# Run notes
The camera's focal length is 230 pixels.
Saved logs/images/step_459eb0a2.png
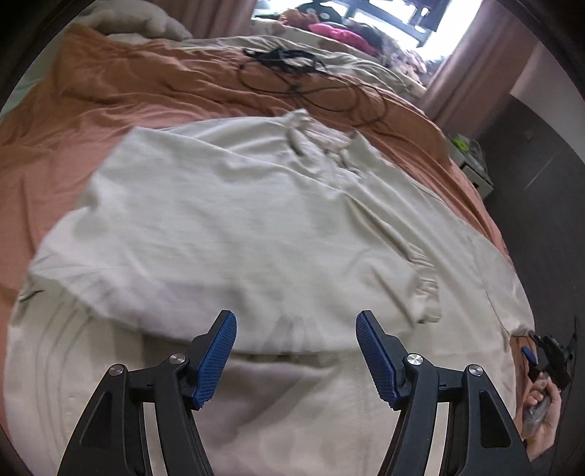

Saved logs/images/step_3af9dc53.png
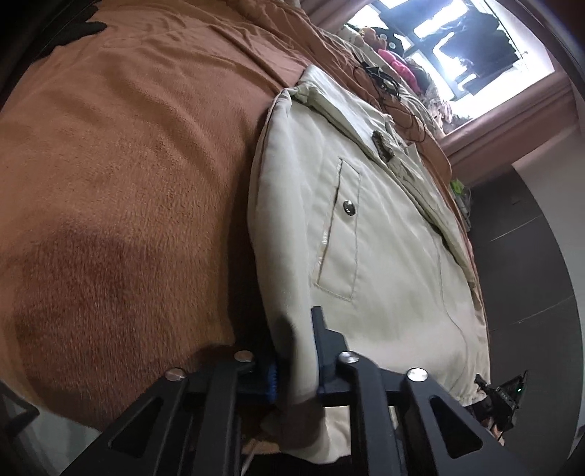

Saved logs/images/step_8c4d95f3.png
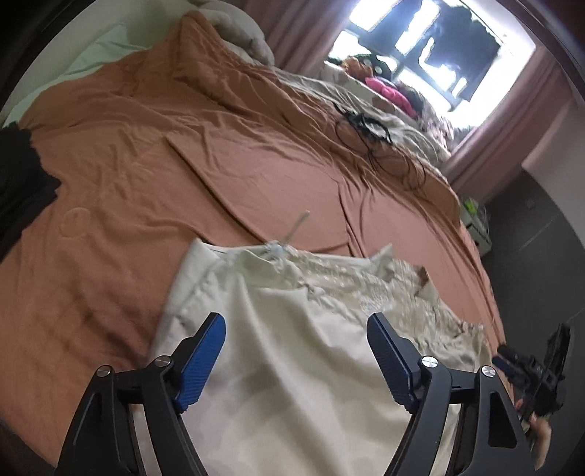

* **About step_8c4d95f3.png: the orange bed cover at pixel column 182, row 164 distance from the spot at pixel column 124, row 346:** 30.4 cm
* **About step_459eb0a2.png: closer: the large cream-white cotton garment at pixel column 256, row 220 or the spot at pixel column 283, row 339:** The spot at pixel column 283, row 339
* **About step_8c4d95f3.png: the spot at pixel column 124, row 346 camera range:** 15.0 cm
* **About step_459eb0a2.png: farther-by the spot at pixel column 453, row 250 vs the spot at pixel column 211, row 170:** 6.7 cm
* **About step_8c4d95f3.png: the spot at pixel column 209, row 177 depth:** 35.6 cm
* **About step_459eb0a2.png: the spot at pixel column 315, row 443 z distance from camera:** 12.0 cm
